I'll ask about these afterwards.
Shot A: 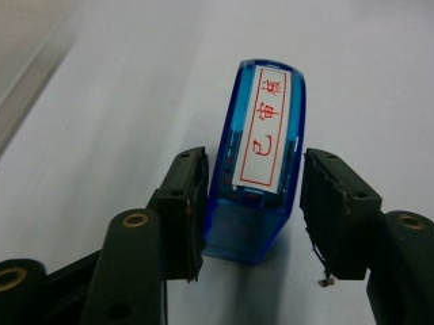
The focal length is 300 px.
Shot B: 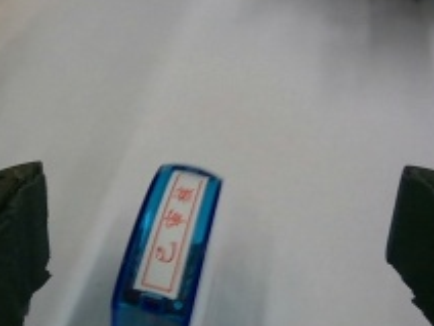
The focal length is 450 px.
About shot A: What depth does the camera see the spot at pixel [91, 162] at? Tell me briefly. 12.8 cm or so.
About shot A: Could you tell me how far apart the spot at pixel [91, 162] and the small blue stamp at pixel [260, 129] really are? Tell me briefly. Looks like 8.7 cm.
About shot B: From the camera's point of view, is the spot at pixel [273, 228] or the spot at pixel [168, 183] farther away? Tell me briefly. The farther one is the spot at pixel [273, 228].
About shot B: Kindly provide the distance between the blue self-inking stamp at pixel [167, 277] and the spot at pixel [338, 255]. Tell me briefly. The distance is about 10.3 cm.
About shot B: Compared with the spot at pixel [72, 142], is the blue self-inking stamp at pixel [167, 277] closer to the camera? Yes.
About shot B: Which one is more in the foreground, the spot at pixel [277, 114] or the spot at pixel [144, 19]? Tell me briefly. The spot at pixel [277, 114] is nearer.
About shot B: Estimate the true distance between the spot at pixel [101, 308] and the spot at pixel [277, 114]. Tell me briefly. About 13.7 cm.
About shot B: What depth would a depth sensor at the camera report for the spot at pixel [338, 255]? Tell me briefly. 18.5 cm, roughly.
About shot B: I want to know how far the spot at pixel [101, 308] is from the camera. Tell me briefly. It's 15.3 cm away.
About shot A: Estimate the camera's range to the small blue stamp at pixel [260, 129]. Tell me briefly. Maybe 6.9 cm.
